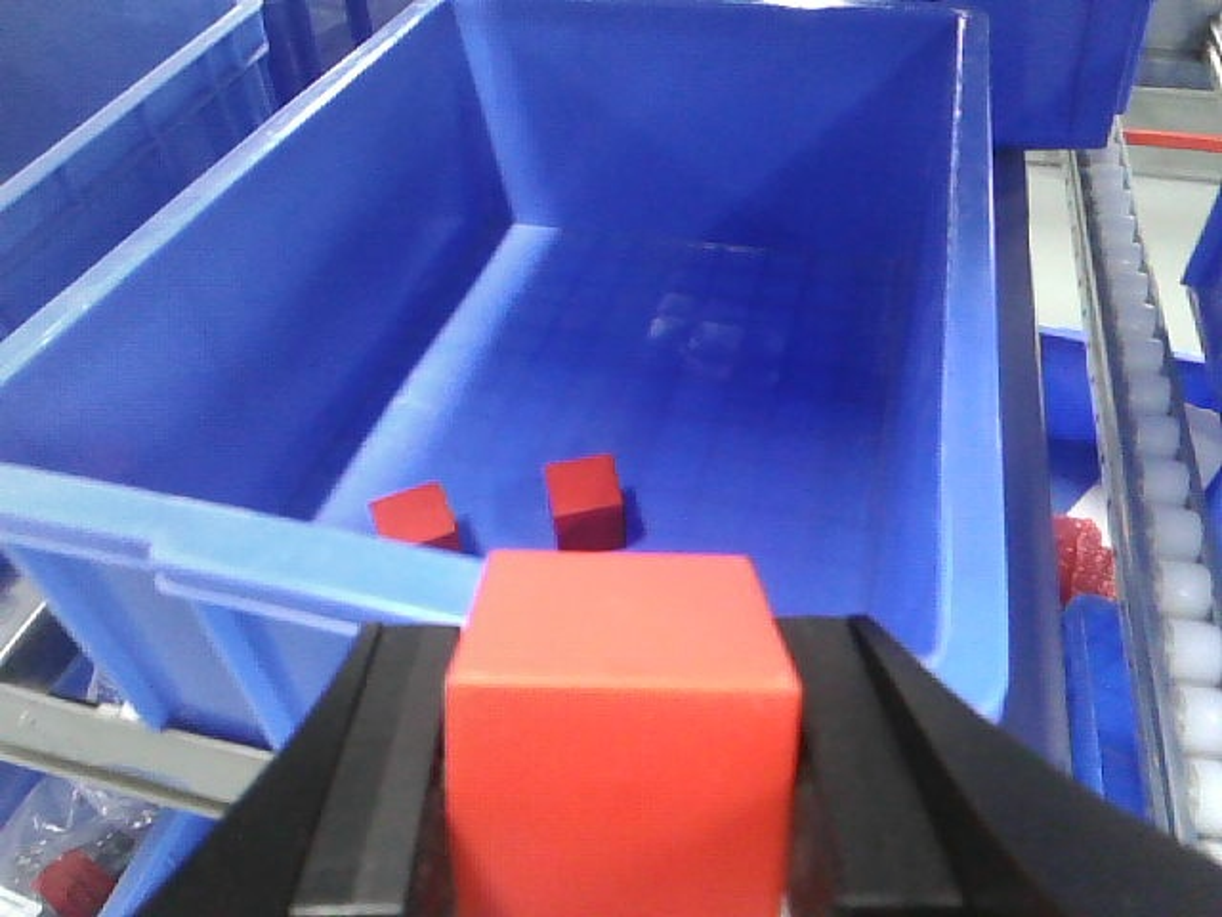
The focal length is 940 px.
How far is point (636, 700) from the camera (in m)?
0.084
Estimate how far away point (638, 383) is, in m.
0.581
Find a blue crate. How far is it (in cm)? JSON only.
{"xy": [764, 213], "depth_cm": 67.1}
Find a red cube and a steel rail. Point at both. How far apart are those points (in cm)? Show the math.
Red cube: pixel (621, 734), depth ≈ 8.5 cm
Steel rail: pixel (115, 755), depth ≈ 41.8 cm
Difference across the image ≈ 24.7 cm
Depth difference = 41.8 − 8.5 = 33.3 cm
Straight-line distance = √(difference across the image² + depth difference²) = √(24.7² + 33.3²) = 41.5 cm
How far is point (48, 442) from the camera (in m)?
0.362
